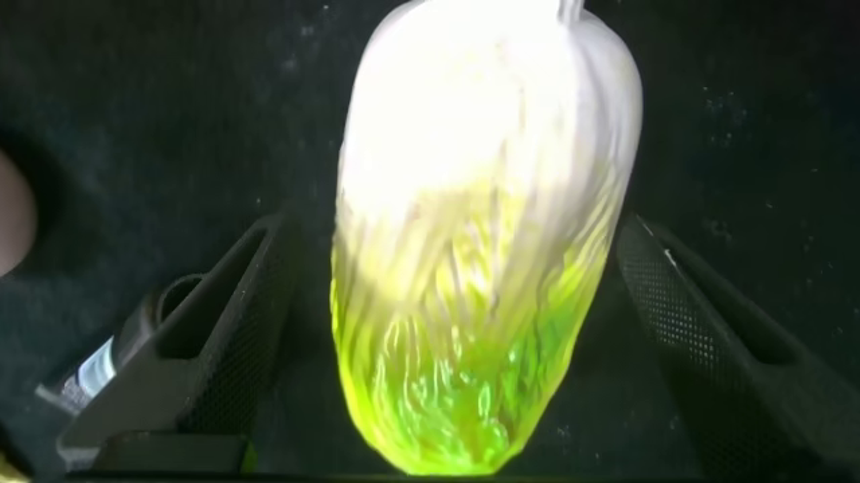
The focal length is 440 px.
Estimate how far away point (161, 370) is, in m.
0.075
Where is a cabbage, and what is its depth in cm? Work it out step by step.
Location: (485, 269)
Endpoints: (336, 207), (607, 258)
Apparent size = sqrt((607 - 336)**2 + (258 - 207)**2) = 276 px
Physical size ~ 7.5 cm
Depth = focal length * physical size / apparent size = 440 * 7.5 / 276 = 12.0 cm
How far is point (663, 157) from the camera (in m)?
0.156
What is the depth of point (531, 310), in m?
0.117
